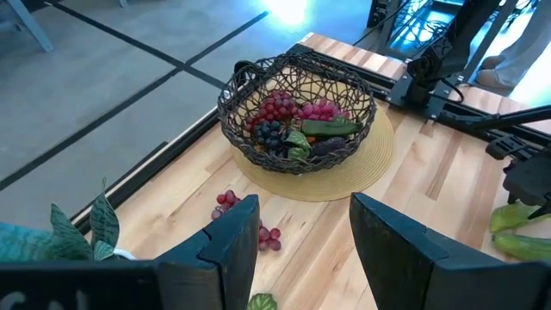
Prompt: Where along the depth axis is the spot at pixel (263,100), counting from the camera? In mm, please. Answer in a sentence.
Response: The spot at pixel (263,100) has a depth from the camera of 664 millimetres.

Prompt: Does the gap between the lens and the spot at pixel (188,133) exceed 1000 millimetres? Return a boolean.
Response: False

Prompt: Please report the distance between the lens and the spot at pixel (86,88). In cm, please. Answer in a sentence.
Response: The range from the camera to the spot at pixel (86,88) is 208.8 centimetres.

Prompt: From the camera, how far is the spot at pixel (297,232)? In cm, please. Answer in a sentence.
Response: Measured from the camera, the spot at pixel (297,232) is 49.4 centimetres away.

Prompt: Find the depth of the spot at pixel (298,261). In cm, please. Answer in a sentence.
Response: The distance from the camera to the spot at pixel (298,261) is 46.2 centimetres.

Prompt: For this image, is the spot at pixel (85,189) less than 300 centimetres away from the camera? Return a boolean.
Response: True

